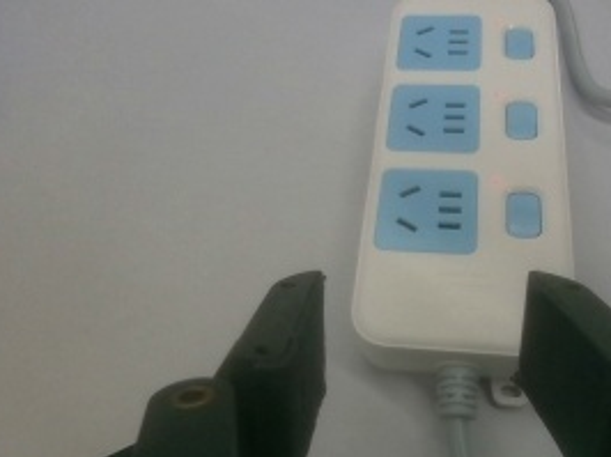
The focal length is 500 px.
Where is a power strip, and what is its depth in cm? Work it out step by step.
Position in the image: (458, 187)
Edges: (369, 177), (566, 193)
Size in the image = sqrt((566 - 369)^2 + (193 - 177)^2) = 198 px
True size ≈ 6.9 cm
Distance from the camera = focal length * true size / size in the image = 500 * 6.9 / 198 = 17.4 cm
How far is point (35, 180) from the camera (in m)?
0.230
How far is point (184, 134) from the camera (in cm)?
23.6
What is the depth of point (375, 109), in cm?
23.4
